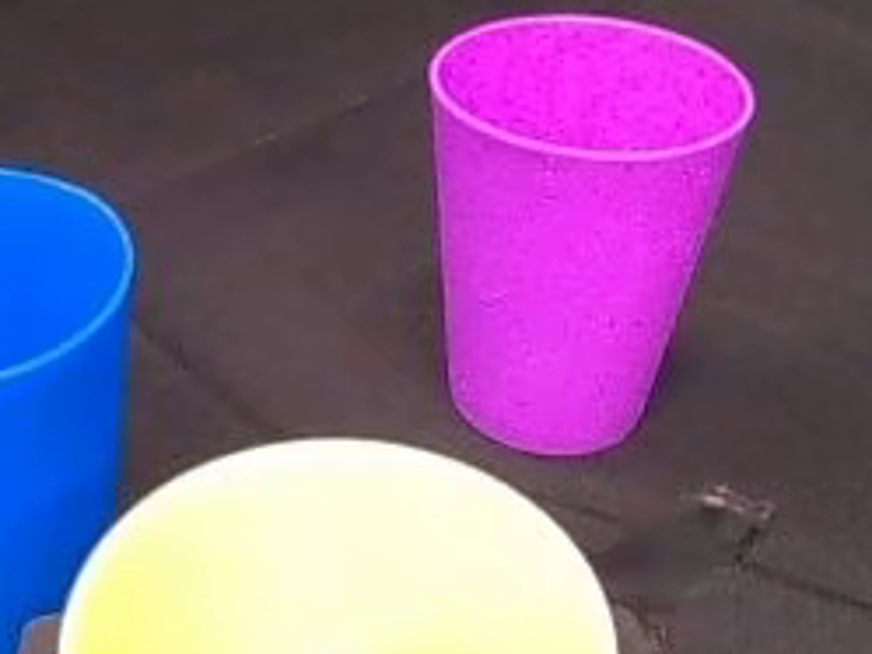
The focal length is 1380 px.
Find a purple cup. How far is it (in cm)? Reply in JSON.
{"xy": [590, 229], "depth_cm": 25.9}
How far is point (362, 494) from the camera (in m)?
0.175
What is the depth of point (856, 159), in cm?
41.1
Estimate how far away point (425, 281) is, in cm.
36.1
